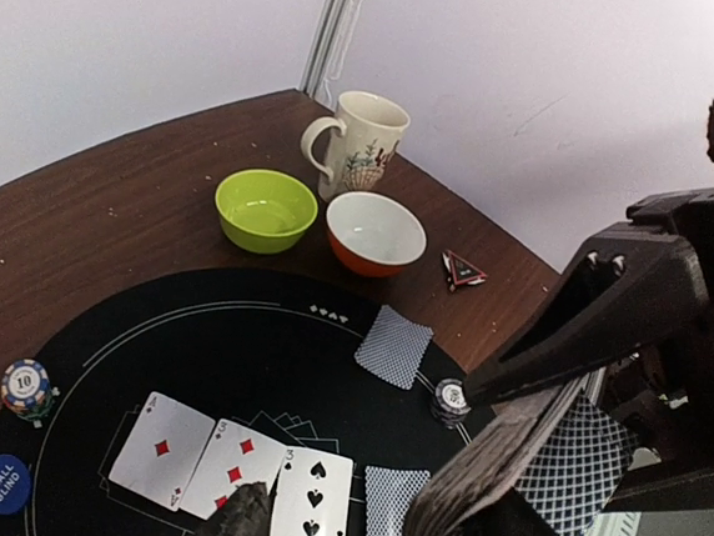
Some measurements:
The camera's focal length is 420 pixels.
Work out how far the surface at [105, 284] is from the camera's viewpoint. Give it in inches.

14.6 in from the camera.

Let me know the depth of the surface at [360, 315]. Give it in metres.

I'd estimate 0.444 m.

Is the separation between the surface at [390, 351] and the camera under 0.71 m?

Yes

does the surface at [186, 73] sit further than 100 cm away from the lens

No

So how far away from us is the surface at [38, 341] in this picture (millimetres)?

I'd say 305 mm.

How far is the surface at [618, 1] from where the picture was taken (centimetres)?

The surface at [618, 1] sits about 44.1 cm away.

